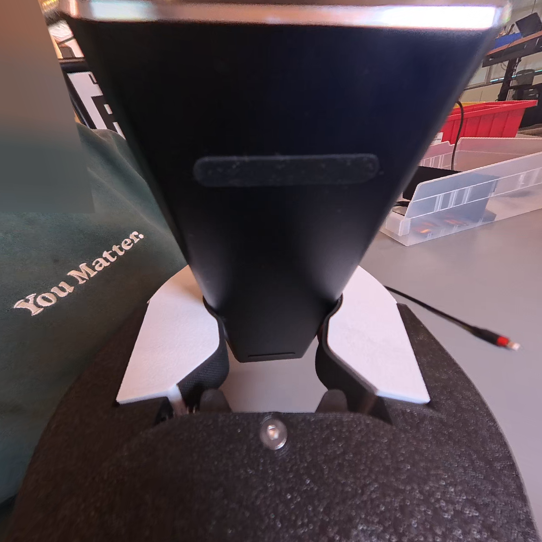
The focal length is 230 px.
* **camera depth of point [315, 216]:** 5.3 centimeters.
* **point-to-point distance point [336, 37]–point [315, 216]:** 3.0 centimeters.
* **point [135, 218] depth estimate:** 28.8 centimeters.
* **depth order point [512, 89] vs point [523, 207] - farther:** Point [512, 89].
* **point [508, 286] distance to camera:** 26.4 centimeters.
